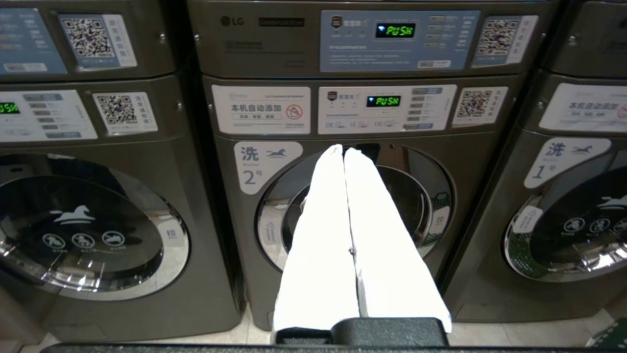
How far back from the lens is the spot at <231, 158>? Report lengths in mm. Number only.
718
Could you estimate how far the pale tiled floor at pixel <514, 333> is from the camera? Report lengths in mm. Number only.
1225
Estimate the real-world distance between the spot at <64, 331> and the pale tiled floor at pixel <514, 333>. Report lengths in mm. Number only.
1653
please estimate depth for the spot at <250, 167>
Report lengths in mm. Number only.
732
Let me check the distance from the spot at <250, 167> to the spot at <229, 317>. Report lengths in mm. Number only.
698
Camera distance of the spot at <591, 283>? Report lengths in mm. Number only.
1098
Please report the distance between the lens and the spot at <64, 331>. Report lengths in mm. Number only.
1116
